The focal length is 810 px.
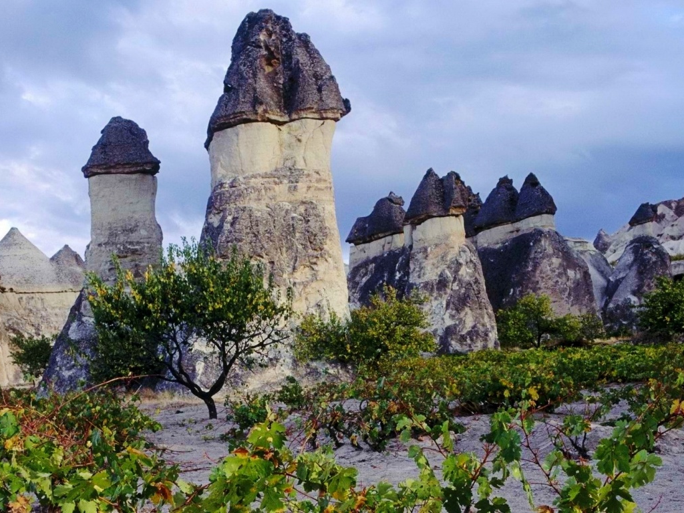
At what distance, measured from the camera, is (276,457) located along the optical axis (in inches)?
124

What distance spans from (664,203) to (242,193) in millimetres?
59015

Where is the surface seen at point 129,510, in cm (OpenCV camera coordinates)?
(-95, 114, 357)

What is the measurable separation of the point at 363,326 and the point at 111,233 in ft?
21.6

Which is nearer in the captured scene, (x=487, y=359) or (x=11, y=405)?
(x=11, y=405)

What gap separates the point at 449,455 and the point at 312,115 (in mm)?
14316

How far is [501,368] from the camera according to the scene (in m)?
10.5

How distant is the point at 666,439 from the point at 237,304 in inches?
266

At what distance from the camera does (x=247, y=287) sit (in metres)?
12.6

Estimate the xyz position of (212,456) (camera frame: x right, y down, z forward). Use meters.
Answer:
(-1.36, 2.10, 8.42)

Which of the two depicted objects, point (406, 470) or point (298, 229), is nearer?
point (406, 470)

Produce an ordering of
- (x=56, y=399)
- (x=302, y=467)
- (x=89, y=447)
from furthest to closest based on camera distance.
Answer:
(x=56, y=399)
(x=89, y=447)
(x=302, y=467)

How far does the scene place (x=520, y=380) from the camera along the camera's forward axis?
8.79 meters

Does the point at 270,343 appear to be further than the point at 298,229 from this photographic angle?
No

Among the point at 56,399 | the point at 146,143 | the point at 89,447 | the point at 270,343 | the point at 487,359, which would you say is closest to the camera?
the point at 89,447

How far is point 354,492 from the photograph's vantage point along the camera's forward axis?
129 inches

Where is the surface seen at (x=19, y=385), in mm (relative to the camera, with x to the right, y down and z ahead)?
(-10100, 4032, 24812)

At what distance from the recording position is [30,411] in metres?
5.23

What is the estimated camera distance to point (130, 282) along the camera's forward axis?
483 inches

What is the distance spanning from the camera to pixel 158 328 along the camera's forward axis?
39.8ft

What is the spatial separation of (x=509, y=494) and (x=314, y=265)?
1106cm

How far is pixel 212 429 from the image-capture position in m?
10.8

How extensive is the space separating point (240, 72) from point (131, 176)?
12.0ft
